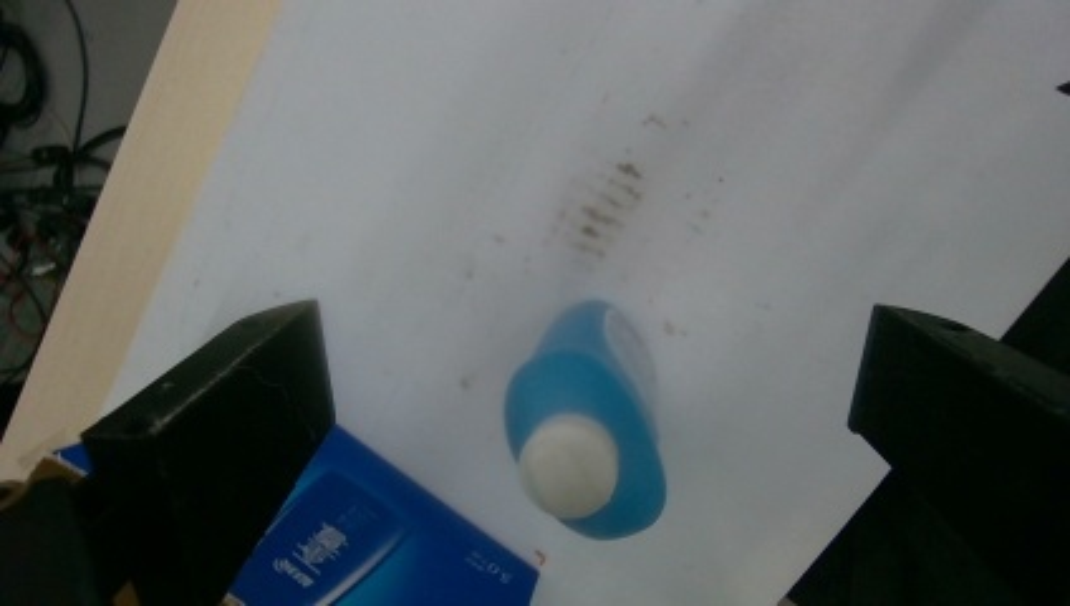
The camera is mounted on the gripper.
I need to know which of the white cap seen at x=569, y=463 and the bottle seen at x=581, y=387 is farther from the camera. Tell me briefly.
Answer:
That's the bottle.
